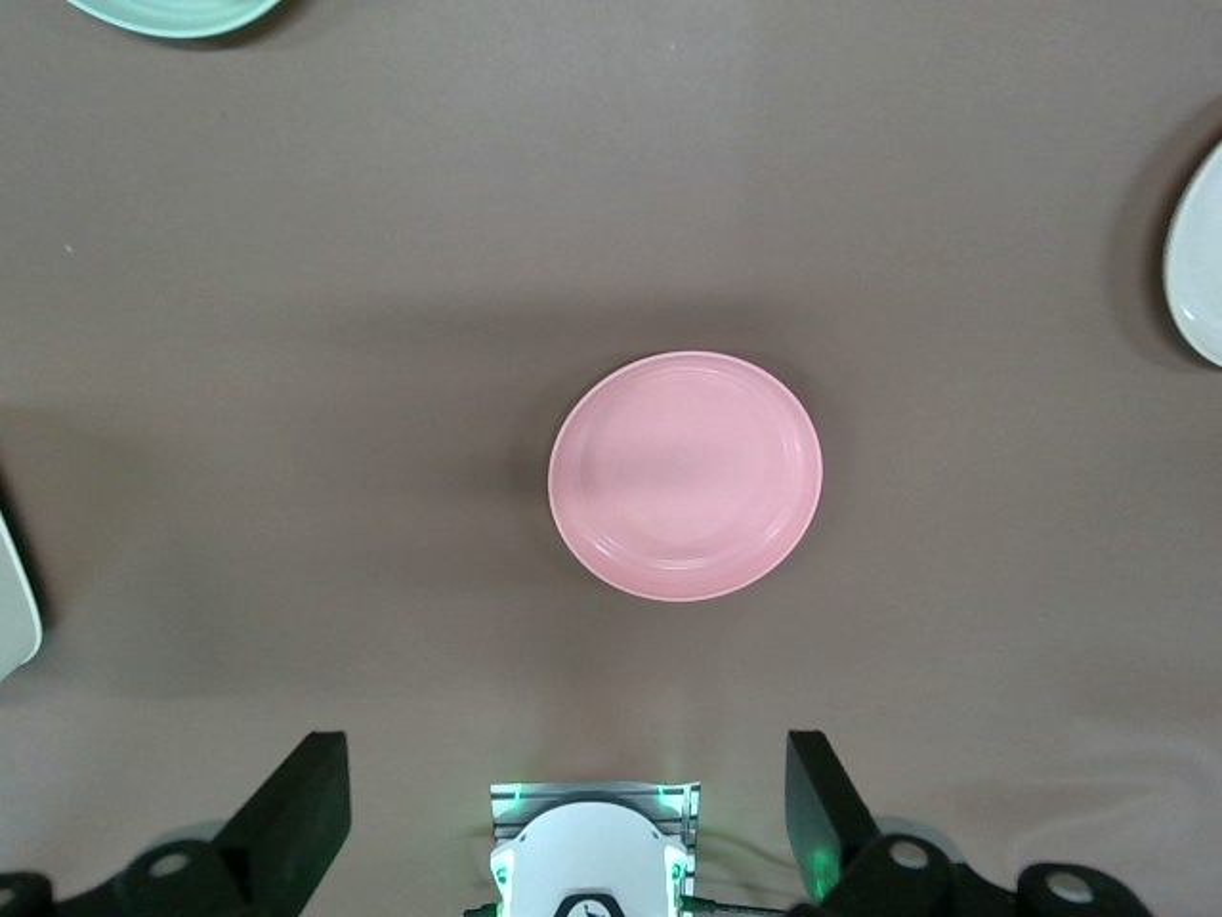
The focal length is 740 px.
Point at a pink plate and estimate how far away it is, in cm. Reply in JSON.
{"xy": [684, 478], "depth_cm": 55.6}
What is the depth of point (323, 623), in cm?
60.0
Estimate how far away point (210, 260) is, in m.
0.483
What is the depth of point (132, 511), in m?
0.554
